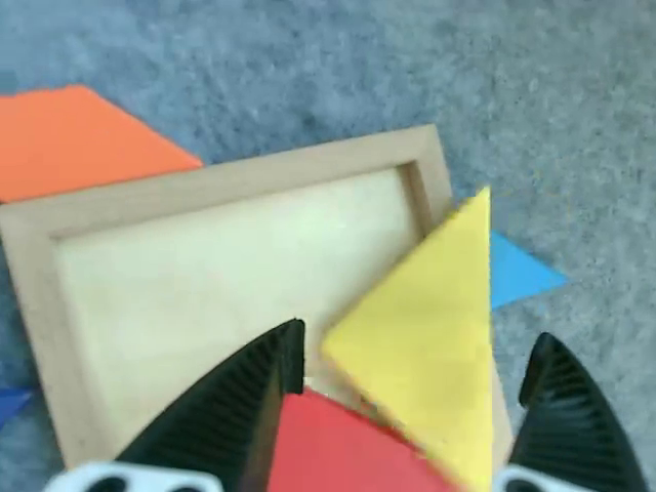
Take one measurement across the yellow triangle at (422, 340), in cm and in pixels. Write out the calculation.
True span ≈ 4.9 cm
Edge pixels: (322, 343), (490, 339)
Span in the image = √((490 − 322)² + (343 − 339)²) = 168 px
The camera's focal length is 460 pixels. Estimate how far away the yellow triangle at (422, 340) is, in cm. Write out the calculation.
Depth = focal length × true span ÷ span in the image = 460 × 4.9 ÷ 168 = 13.4 cm
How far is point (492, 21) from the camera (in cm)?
15.6
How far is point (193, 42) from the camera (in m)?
0.129
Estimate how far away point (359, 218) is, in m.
0.138
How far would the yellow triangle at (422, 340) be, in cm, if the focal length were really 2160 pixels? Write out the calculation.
Depth = focal length × true span ÷ span in the image = 2160 × 4.9 ÷ 168 = 63.0 cm
